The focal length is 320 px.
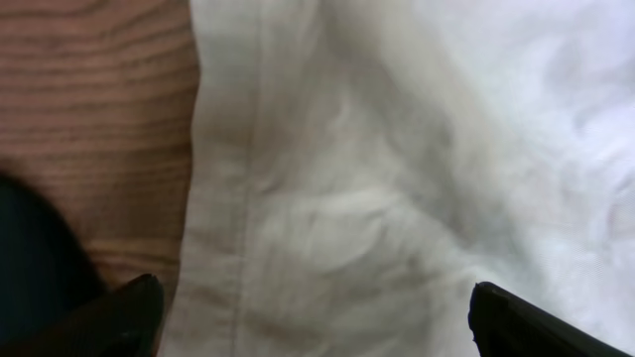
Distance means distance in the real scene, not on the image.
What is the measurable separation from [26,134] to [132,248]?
0.218 feet

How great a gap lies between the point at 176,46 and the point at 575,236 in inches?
7.79

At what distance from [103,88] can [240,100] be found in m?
0.06

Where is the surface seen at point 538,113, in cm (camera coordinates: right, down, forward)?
(9.8, -2.9, 14.2)

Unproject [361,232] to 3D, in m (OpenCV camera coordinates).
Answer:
(0.020, 0.025, 0.151)

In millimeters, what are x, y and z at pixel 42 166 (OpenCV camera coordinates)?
(-123, -6, 142)

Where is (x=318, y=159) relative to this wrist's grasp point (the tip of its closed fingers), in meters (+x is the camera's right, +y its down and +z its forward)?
(0.001, -0.043, 0.051)

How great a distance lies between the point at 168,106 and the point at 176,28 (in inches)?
1.28

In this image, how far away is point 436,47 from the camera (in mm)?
139

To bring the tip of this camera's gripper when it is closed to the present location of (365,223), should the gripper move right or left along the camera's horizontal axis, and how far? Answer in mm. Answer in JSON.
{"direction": "right", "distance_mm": 23}

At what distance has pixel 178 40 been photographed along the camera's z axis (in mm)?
134

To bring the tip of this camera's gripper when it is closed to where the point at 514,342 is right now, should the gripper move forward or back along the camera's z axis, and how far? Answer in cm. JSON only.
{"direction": "back", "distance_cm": 1.9}

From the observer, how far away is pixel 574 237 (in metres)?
0.15

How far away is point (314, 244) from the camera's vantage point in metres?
0.15

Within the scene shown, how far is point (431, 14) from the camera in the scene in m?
0.14

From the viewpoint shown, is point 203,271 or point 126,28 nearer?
point 126,28

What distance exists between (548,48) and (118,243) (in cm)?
21.2

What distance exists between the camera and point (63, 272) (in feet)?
0.48

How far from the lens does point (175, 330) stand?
0.16 meters

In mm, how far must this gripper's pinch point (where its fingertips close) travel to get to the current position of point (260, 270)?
66

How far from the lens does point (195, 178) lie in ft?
0.48

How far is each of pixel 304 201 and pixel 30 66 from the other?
129 mm

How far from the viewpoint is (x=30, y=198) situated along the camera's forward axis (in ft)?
0.47
